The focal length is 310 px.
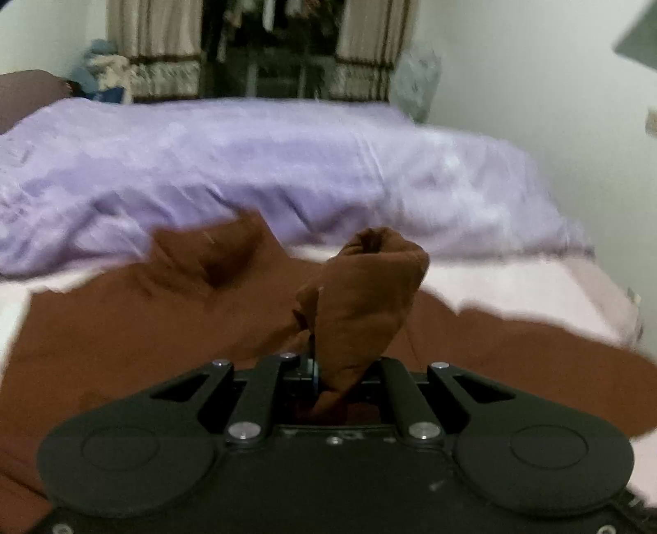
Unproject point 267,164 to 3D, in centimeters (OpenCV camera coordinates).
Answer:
(-10.7, -17.0, 46.5)

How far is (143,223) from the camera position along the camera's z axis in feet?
1.095

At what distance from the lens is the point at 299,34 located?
212.9cm

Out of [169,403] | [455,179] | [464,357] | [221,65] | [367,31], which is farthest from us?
[221,65]

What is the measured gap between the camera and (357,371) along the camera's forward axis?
0.103 m

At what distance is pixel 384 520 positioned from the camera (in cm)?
3.7

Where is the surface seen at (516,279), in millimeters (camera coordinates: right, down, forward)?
(275, 13, 407)

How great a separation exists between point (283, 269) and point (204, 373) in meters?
0.254

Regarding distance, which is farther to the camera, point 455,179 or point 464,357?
point 455,179

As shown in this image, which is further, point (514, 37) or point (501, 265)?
point (514, 37)

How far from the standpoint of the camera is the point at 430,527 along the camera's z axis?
1.34 inches

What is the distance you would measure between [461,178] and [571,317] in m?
0.317

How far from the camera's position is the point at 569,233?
495 millimetres

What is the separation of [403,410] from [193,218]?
1.161ft

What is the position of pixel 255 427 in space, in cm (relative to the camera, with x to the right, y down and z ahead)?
(-1.8, 3.5, 6.1)

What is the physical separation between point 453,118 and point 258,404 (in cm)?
196.0

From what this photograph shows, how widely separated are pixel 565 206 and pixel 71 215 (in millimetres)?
1480

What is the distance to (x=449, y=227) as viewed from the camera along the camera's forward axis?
413mm

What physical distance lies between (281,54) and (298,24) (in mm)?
333

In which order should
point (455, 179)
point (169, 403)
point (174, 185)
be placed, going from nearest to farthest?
point (169, 403) < point (174, 185) < point (455, 179)

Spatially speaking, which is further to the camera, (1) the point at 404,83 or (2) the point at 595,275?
(1) the point at 404,83

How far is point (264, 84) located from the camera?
95.16 inches

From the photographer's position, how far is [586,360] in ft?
0.902
